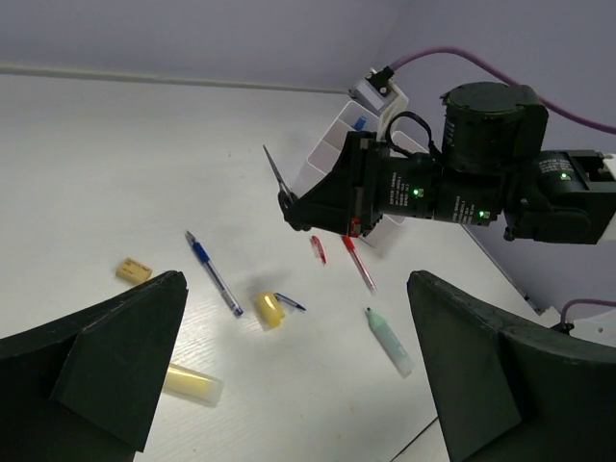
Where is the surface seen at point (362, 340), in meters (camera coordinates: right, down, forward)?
(0.071, 0.144, 0.521)

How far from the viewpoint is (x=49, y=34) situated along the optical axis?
56.0 cm

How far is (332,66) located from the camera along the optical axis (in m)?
0.938

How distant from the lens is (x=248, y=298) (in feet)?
1.579

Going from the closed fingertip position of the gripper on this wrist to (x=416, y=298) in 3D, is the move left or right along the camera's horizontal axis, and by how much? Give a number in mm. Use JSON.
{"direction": "right", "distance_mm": 46}

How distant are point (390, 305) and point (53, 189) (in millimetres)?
484

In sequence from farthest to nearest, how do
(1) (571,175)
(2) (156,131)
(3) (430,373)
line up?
(2) (156,131) > (1) (571,175) > (3) (430,373)

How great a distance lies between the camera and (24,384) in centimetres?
6.7

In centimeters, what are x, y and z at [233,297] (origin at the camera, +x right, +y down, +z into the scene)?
(-9.6, 7.6, 46.7)

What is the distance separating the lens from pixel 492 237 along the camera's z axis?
845 mm

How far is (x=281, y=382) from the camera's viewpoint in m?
0.432

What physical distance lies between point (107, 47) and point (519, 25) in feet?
2.482

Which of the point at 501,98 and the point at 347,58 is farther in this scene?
the point at 347,58

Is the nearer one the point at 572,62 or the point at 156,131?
the point at 156,131

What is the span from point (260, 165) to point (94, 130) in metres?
0.254

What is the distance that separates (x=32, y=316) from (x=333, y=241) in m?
0.406

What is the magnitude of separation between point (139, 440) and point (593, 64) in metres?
0.849

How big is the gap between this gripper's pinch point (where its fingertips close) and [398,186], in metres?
0.218

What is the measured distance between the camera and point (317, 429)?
41.7 cm

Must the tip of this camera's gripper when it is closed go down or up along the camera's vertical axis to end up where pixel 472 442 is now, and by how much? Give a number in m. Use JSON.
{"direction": "down", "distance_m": 0.036}

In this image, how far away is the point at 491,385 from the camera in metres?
0.084

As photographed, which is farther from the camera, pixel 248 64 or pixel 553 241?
pixel 248 64

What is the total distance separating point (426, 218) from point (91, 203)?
1.302 ft

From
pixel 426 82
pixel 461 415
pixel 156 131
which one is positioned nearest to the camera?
pixel 461 415

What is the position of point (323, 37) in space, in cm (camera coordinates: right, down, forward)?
(3.0, -45.0, 84.6)

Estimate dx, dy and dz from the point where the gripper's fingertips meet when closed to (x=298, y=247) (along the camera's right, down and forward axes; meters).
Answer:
(-0.012, 0.001, 0.425)

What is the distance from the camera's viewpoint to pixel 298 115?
817mm
